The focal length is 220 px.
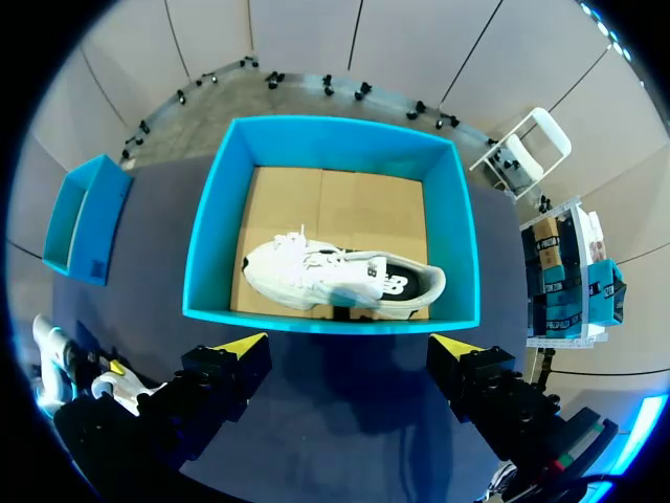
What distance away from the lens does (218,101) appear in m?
1.354

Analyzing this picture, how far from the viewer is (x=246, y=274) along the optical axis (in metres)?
0.299

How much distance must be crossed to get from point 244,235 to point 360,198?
22.8 centimetres

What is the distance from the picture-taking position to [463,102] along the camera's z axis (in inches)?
52.19

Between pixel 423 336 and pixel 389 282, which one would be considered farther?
pixel 423 336

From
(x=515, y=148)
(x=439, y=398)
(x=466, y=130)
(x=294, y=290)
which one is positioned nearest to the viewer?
(x=294, y=290)

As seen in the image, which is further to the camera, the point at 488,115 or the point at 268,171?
the point at 488,115

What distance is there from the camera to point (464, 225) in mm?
294

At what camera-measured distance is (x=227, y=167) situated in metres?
0.280

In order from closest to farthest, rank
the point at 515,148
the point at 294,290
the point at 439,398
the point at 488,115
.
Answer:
the point at 294,290 → the point at 439,398 → the point at 515,148 → the point at 488,115

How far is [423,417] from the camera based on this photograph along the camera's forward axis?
13.16 inches

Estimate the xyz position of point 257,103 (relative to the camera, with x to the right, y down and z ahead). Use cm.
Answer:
(-77.6, -129.3, 139.1)

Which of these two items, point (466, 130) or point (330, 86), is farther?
point (466, 130)

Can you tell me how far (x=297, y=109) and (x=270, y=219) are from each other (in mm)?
1536

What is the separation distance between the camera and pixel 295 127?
30.1 centimetres

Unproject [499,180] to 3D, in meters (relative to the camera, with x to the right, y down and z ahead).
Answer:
(1.349, -0.693, 1.562)

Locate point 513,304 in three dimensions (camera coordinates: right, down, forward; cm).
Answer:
(39.8, 11.3, 42.0)

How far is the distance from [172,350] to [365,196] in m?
0.496

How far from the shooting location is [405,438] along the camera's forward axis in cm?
31.9

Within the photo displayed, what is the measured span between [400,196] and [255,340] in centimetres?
40.2

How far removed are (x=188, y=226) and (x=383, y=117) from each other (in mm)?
1679

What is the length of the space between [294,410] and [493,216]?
611 millimetres

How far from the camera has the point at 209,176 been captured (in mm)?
243
